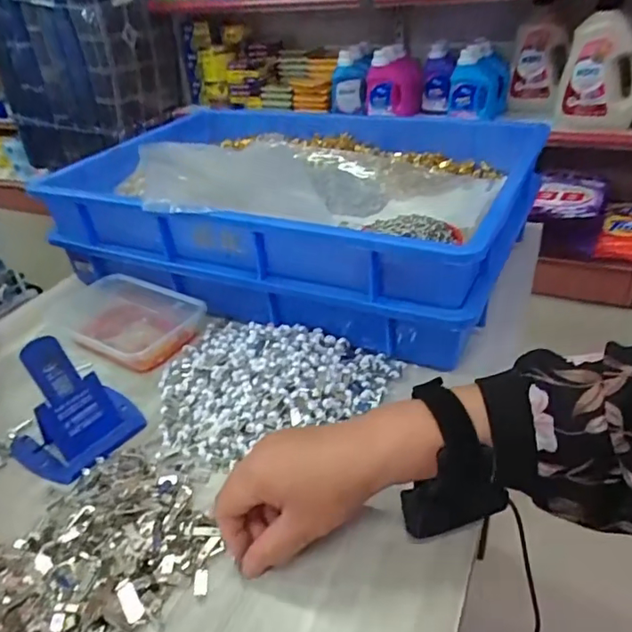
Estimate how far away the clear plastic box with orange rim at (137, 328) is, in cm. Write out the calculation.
Edge pixels: (60, 301), (186, 344)
Actual span ≈ 15.1 cm
Span in the image = √((186 − 60)² + (344 − 301)²) = 133 px
Focal length ≈ 550 px
Distance = focal length × actual span / span in the image = 550 × 15.1 / 133 = 62.4 cm
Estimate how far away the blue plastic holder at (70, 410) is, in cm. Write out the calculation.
Edge pixels: (22, 348), (130, 438)
Actual span ≈ 12.1 cm
Span in the image = √((130 − 22)² + (438 − 348)²) = 141 px
Distance = focal length × actual span / span in the image = 550 × 12.1 / 141 = 47.2 cm
